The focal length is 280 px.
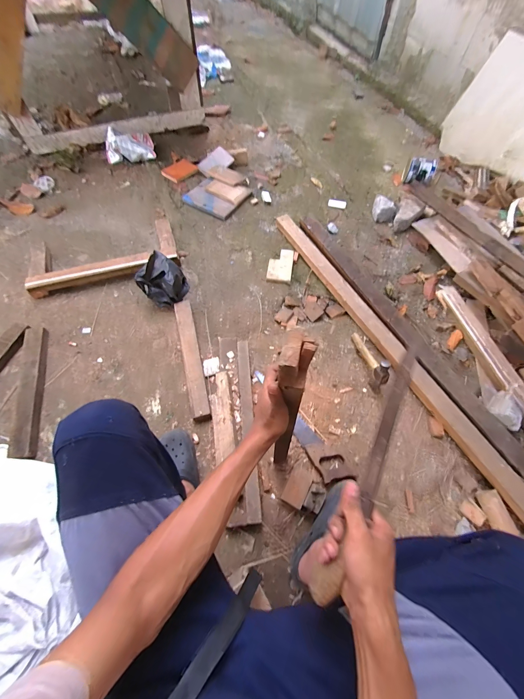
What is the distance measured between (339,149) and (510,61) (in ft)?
2.467

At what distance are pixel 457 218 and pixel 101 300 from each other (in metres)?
1.472

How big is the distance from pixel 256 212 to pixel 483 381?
46.38 inches

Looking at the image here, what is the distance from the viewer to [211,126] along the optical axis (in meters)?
1.719

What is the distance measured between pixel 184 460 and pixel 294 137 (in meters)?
1.858

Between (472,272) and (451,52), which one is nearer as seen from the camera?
(472,272)

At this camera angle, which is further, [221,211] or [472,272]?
[221,211]

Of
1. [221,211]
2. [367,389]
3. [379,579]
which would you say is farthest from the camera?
[221,211]

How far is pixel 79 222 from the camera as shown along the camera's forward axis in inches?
53.03

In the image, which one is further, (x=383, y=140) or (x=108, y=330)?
(x=383, y=140)

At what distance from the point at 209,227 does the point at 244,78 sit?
157.9 cm

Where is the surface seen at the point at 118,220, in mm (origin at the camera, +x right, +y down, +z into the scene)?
(-688, -618, 1335)

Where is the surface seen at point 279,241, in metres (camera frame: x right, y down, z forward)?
(0.079, -0.487, 1.260)

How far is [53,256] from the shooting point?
3.953 ft

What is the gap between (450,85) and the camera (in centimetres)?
154.5

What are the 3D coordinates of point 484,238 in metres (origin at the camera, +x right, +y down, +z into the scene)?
(0.848, -0.423, 1.059)

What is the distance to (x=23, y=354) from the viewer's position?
3.248 feet

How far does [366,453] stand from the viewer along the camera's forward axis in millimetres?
846

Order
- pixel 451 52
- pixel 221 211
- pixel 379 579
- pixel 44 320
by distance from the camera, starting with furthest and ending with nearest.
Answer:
pixel 451 52
pixel 221 211
pixel 44 320
pixel 379 579

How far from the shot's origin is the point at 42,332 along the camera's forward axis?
1023 mm

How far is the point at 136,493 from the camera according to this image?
39.2 cm

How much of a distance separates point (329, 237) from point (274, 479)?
0.987m

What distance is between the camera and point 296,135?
5.474ft
